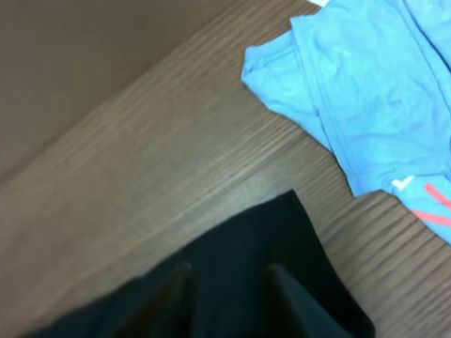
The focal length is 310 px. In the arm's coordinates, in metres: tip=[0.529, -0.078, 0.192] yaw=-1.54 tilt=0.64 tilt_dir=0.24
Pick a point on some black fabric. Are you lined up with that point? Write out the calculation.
Black fabric: at (248, 284)
Going straight down, the gripper lands at: (260, 246)
Error right in the image ≈ -0.012 m
Error up in the image ≈ -0.035 m
Image right, in the arm's axes = (cos(yaw), sin(yaw)) = (cos(-1.54), sin(-1.54)) = (0.031, -1.000)
Image up, in the arm's axes = (-sin(yaw), cos(yaw)) = (1.000, 0.031)
Move = error right * image right + error up * image up = -0.012 * (0.031, -1.000) + (-0.035) * (1.000, 0.031) = (-0.035, 0.011) m
New position = tip + move = (0.529, -0.078) + (-0.035, 0.011) = (0.494, -0.067) m
Length of the move = sqrt((-0.035)^2 + 0.011^2) = 0.037 m
Lined up (within 0.02 m)? 0.037 >= 0.02, so no
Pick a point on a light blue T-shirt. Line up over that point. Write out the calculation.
Light blue T-shirt: at (395, 74)
Going straight down, the gripper lands at: (260, 246)
Error right in the image ≈ 0.130 m
Error up in the image ≈ 0.162 m
Image right, in the arm's axes = (cos(yaw), sin(yaw)) = (cos(-1.54), sin(-1.54)) = (0.031, -1.000)
Image up, in the arm's axes = (-sin(yaw), cos(yaw)) = (1.000, 0.031)
Move = error right * image right + error up * image up = 0.130 * (0.031, -1.000) + 0.162 * (1.000, 0.031) = (0.166, -0.125) m
New position = tip + move = (0.529, -0.078) + (0.166, -0.125) = (0.695, -0.203) m
Length of the move = sqrt(0.166^2 + (-0.125)^2) = 0.208 m
Already lined up (within 0.02 m)? 0.208 >= 0.02, so no
